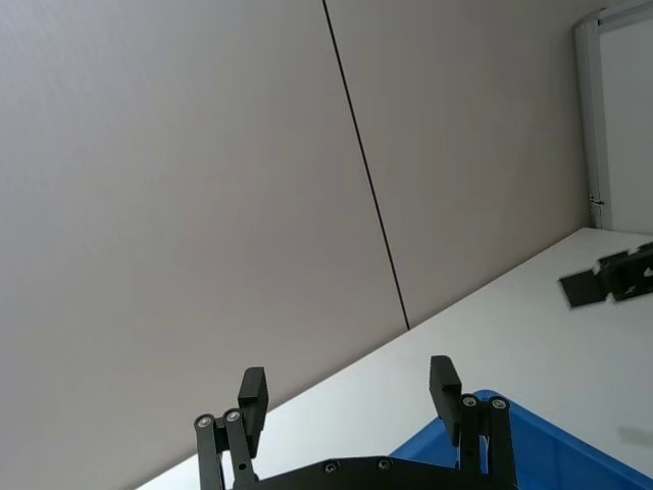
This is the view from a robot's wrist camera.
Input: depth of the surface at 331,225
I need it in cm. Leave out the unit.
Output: 53.6
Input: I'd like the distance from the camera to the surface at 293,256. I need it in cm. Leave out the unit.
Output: 51.9
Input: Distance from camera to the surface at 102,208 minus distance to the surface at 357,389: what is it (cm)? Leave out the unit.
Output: -10.5
